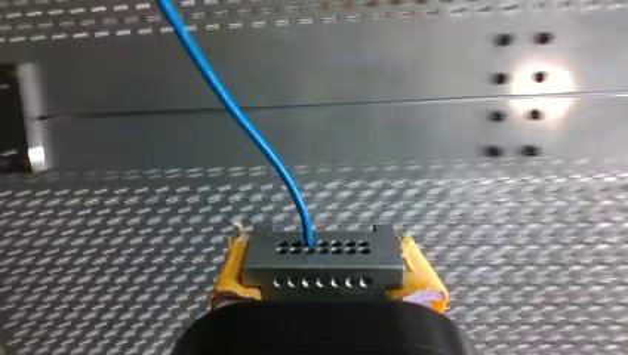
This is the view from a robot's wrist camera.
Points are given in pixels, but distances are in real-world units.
Q1. Can you measure point (425,243) to point (525,187)?
A1. 0.098 meters

Q2. I'm trying to tell which is farther from the camera, point (495,43) or point (187,222).
A2. Point (187,222)

Q3. What's the z-distance of point (425,243) from the camera?
A3. 0.409 meters

Q4. Work out how far point (339,157) is from the camera's viewpoint.
A4. 0.396 meters

Q5. Depth to point (452,274), please.
A5. 0.414 meters

Q6. Give me the depth of point (525,187).
A6. 0.388 meters

Q7. Give me the depth of point (73,114).
A7. 0.409 meters

